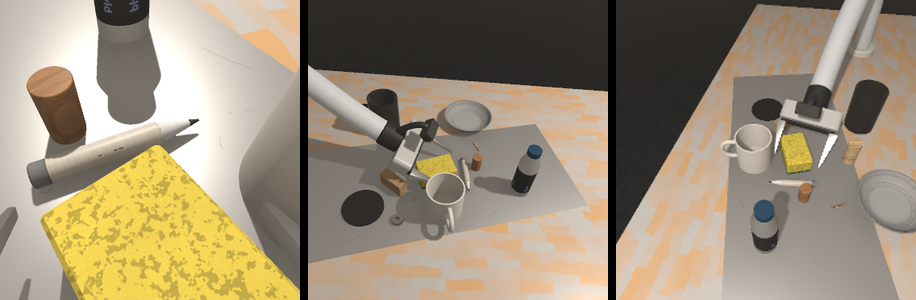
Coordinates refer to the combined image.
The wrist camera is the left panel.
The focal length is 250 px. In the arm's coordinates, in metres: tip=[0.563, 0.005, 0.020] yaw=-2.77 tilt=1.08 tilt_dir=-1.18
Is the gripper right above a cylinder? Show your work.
Cylinder: at (58, 103)
Where the gripper would land if lowered vertically: (138, 225)
Offset right in the picture: about -0.038 m
Offset up in the picture: about 0.054 m
Picture right, in the arm's axes = (cos(yaw), sin(yaw)) = (cos(-2.77), sin(-2.77)) = (-0.932, -0.363)
Picture up, in the arm's axes = (-sin(yaw), cos(yaw)) = (0.363, -0.932)
Move = offset right * picture right + offset up * picture up = -0.038 * (-0.932, -0.363) + 0.054 * (0.363, -0.932) = (0.055, -0.037) m
Target = tip + move = (0.563, 0.005) + (0.055, -0.037) = (0.618, -0.032) m
Length of the move = sqrt(0.055^2 + (-0.037)^2) = 0.066 m
Lined up (within 0.02 m)? 0.066 >= 0.02, so no
